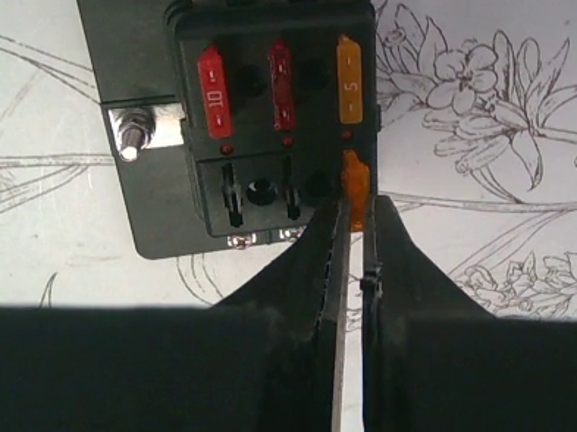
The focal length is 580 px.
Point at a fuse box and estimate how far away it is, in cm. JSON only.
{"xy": [234, 55], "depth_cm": 13.2}
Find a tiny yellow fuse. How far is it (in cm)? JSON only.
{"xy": [348, 50], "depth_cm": 13.0}
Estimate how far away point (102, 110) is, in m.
0.150
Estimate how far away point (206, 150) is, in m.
0.143
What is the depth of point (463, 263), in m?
0.199
